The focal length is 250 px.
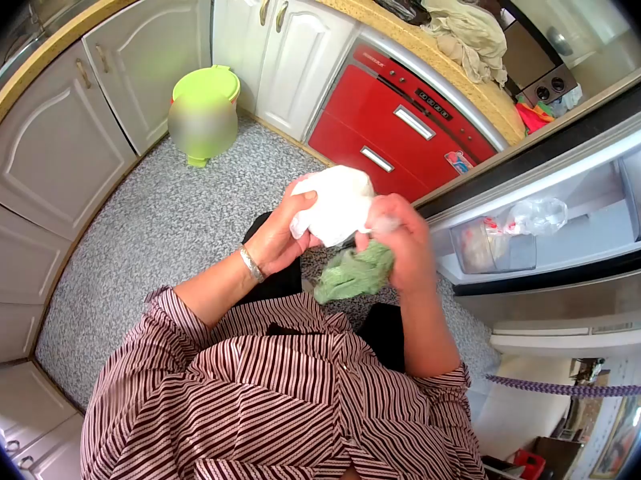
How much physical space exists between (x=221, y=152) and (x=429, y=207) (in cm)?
90.1

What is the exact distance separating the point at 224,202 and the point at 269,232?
750mm

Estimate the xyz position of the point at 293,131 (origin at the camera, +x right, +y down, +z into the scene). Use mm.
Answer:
(-118, -480, 1018)

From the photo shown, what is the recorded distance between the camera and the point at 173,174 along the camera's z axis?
91.9 centimetres

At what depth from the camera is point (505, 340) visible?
124.6 cm

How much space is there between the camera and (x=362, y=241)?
291mm

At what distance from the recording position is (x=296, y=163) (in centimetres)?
111.3

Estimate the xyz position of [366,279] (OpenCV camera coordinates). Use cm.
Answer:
(5.3, 4.6, 28.0)

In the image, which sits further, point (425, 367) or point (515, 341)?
point (515, 341)

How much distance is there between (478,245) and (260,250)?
16.63 inches

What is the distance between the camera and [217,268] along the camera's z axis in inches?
12.88

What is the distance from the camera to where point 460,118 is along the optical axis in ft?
1.89

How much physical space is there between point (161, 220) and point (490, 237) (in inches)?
43.74

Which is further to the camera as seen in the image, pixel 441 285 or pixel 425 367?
pixel 441 285

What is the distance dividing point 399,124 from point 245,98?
0.69 meters

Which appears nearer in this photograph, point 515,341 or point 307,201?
point 307,201

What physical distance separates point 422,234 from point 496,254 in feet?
1.07

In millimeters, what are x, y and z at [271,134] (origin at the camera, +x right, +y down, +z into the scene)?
(-237, -507, 1092)

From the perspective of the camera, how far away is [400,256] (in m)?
0.26

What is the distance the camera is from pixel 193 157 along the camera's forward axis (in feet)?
3.13

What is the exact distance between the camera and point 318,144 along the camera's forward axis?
102.2 cm
